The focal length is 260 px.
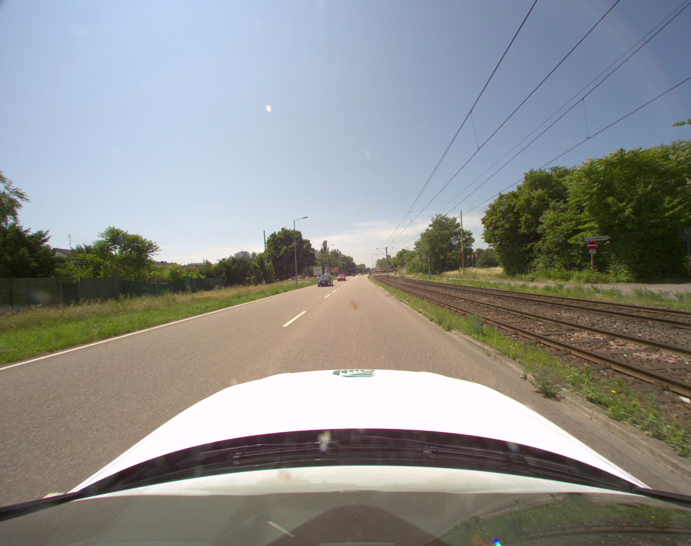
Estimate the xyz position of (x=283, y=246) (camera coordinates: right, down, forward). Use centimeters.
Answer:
(-1835, -684, 7114)

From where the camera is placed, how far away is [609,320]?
264 inches

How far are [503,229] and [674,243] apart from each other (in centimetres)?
1217

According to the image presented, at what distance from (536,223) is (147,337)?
1221 inches

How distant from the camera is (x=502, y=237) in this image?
30.0m

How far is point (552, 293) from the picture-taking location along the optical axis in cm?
1294

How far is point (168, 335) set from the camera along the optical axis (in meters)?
7.09

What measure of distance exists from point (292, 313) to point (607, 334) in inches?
361

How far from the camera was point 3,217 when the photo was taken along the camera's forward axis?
11478 millimetres

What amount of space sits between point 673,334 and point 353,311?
824cm

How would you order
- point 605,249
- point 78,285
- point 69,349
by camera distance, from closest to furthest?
point 69,349 < point 78,285 < point 605,249

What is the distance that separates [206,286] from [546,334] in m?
32.9

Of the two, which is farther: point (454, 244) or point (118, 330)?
point (454, 244)

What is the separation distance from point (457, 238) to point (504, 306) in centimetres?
4866

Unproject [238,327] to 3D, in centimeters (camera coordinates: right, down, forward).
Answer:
(-338, 168, 779)

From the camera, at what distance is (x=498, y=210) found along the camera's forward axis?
2873 cm

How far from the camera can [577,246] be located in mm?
20145

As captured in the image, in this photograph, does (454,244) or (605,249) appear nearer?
(605,249)

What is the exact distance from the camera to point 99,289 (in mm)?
18117

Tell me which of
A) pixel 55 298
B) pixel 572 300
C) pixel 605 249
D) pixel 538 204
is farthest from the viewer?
pixel 538 204

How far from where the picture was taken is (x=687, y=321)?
253 inches

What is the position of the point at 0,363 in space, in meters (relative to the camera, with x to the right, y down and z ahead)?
(-6.60, 1.71, 4.88)
